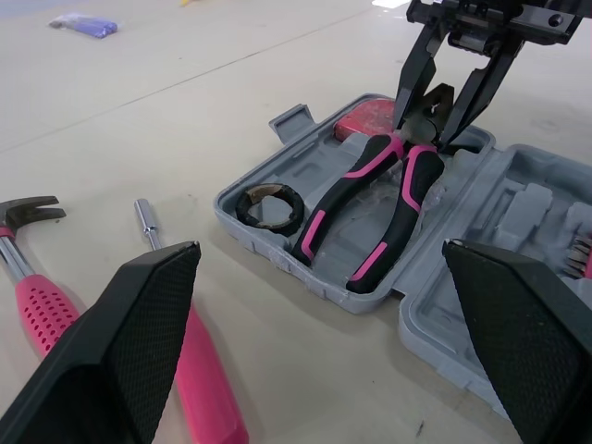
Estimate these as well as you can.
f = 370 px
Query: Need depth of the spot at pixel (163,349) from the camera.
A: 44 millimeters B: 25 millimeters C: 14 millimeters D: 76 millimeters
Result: D
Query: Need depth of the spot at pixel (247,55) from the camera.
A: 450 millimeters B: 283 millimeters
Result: A
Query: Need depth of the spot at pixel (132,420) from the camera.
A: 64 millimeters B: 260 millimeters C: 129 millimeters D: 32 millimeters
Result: A
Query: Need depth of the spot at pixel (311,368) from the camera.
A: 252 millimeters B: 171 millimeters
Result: B
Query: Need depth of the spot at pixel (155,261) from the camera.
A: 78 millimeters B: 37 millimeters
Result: A
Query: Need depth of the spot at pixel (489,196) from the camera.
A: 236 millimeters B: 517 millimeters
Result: A
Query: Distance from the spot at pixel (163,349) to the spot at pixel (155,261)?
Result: 19 millimeters
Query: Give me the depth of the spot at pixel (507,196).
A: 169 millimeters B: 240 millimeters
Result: B
